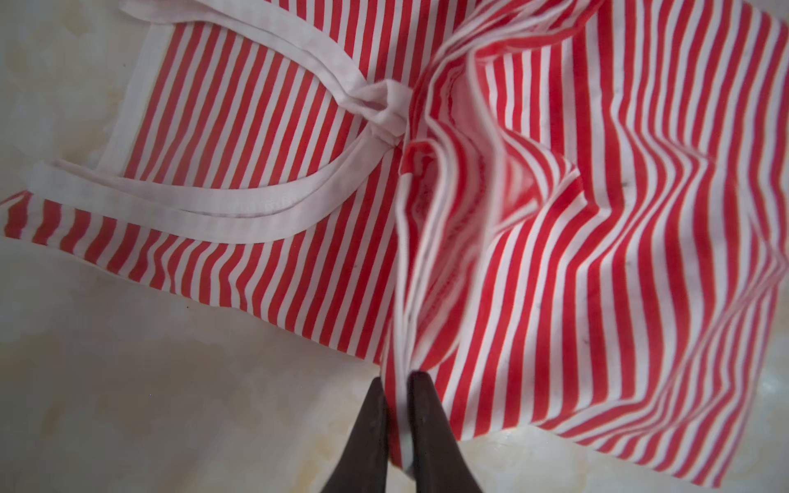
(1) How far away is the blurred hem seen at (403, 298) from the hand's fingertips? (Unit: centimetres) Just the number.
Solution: 3.1
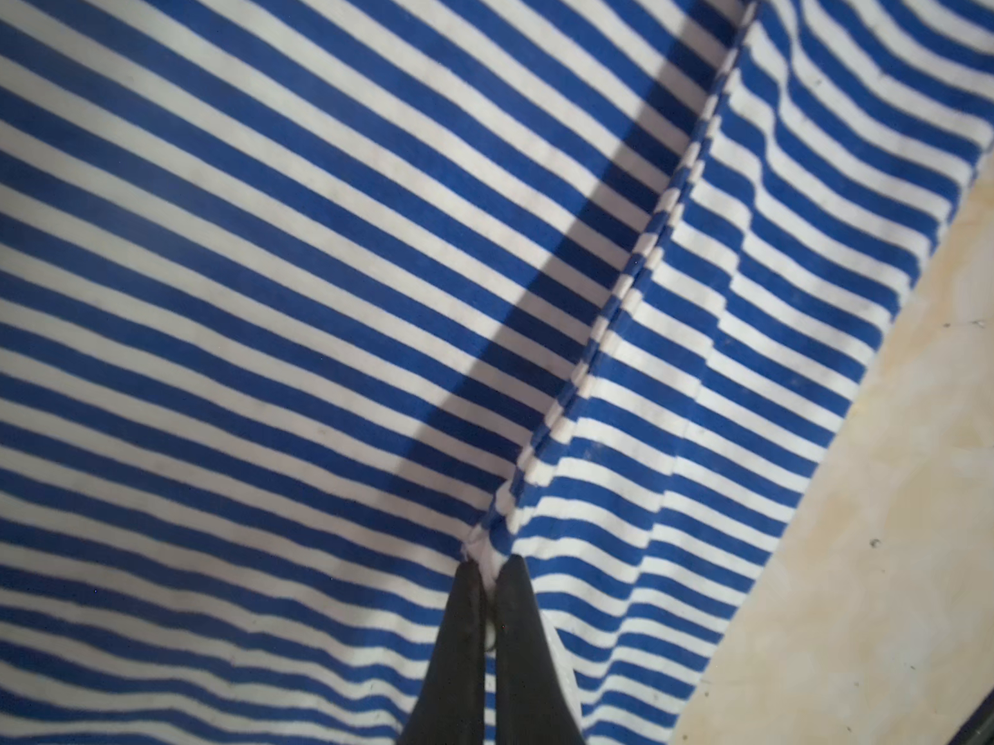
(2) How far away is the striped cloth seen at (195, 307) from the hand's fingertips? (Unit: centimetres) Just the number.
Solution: 8.3
